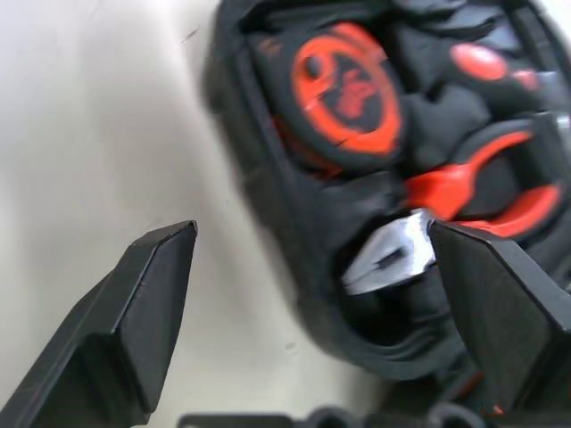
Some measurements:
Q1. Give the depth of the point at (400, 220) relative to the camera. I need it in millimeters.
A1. 125

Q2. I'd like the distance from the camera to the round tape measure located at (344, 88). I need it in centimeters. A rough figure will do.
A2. 12

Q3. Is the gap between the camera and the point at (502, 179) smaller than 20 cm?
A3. yep

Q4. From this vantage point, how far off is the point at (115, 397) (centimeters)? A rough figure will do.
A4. 6

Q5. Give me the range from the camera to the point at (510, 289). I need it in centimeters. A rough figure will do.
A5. 7

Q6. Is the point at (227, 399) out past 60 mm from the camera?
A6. yep

